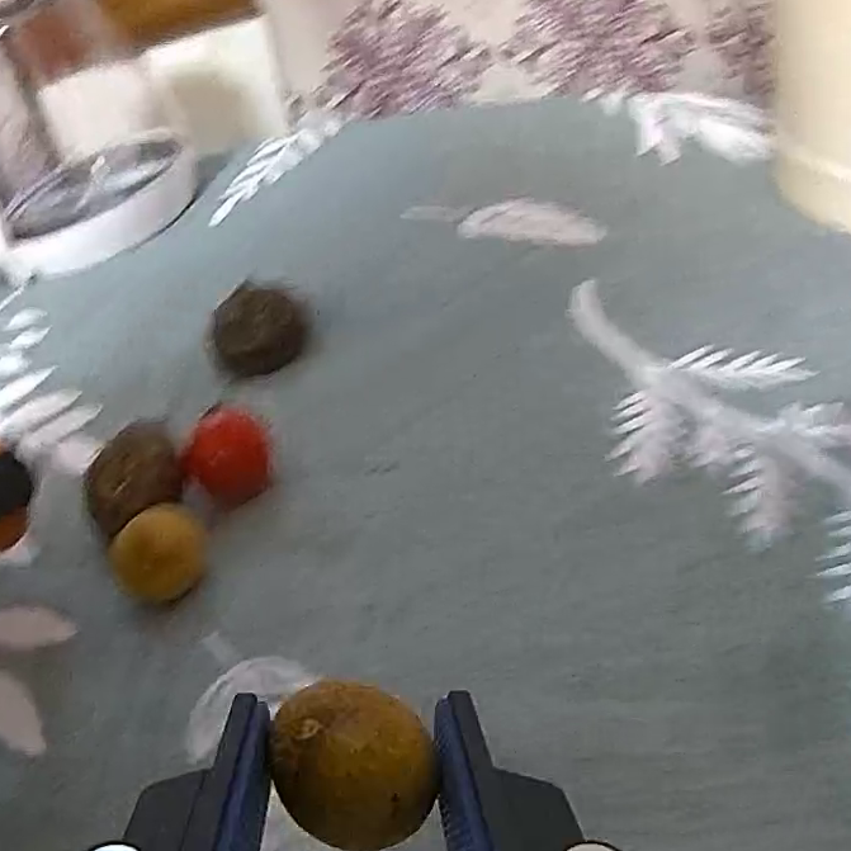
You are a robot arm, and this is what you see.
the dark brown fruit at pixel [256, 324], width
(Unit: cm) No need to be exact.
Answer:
4 centimetres
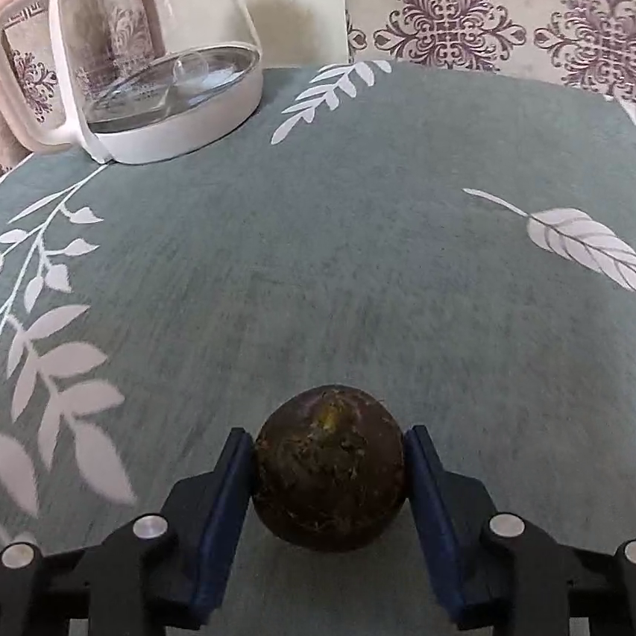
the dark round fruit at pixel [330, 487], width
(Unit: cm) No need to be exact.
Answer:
3 centimetres
